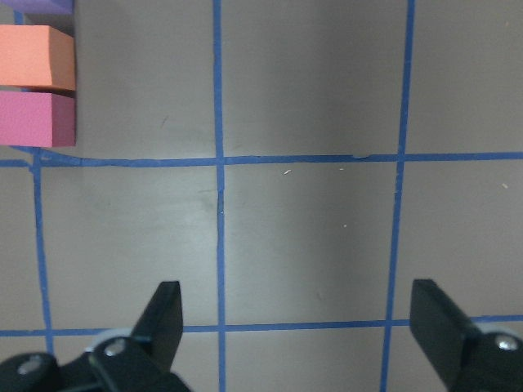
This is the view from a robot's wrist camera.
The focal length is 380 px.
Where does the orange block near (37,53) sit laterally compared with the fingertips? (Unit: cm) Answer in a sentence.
Compared with the fingertips, the orange block near (37,53) sits off to the side by 26.6 cm to the left.
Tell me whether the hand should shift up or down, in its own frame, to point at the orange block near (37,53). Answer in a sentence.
For pointing at the orange block near (37,53), the required vertical shift in the tool frame is up.
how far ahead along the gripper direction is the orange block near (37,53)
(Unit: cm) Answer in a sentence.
Projected onto the approach axis, the distance from the fingertips to the orange block near (37,53) comes to 27.7 cm.
